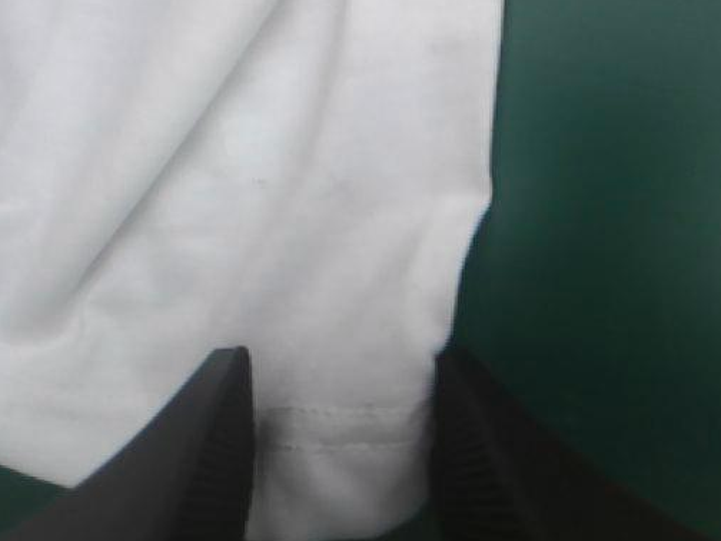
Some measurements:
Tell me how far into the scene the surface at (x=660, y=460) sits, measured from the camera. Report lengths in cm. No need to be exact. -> Approximately 12 cm.
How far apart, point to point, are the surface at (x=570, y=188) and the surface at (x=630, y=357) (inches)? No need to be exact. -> Approximately 1 in.
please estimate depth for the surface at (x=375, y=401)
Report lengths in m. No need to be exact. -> Approximately 0.12 m.
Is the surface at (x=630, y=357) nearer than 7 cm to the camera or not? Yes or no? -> No.
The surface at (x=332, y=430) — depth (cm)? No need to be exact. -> Approximately 13 cm.
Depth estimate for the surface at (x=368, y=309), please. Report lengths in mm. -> Approximately 121 mm.
